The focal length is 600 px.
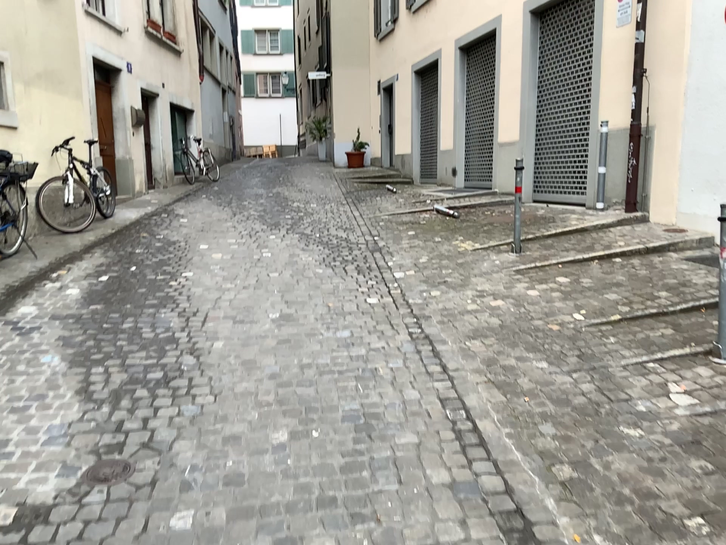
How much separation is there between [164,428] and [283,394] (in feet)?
1.91

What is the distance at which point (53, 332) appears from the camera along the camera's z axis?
382 cm

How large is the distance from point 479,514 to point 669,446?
3.17 ft

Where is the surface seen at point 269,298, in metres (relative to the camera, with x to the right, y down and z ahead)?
(-0.66, 0.19, 4.52)

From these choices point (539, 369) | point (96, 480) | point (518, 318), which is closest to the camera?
point (96, 480)

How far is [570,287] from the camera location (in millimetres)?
4609

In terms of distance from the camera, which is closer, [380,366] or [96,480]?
[96,480]

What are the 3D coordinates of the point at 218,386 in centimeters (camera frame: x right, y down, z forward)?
(-70, 57, 306)

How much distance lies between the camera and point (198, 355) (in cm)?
344

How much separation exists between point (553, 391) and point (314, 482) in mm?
1350

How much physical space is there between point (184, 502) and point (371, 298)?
8.30 feet

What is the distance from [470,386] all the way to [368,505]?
1090 millimetres

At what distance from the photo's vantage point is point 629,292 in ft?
14.6

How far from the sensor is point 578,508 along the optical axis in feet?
6.98

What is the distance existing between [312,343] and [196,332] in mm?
770

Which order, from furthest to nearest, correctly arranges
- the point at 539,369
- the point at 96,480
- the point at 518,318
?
the point at 518,318, the point at 539,369, the point at 96,480

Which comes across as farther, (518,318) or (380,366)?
(518,318)

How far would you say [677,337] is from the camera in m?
3.64

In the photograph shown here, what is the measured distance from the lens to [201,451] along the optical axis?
97.8 inches

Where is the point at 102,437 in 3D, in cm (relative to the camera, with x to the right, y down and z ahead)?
(-109, 71, 259)

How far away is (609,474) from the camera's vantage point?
2312 mm

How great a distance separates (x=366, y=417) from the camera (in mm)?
2752
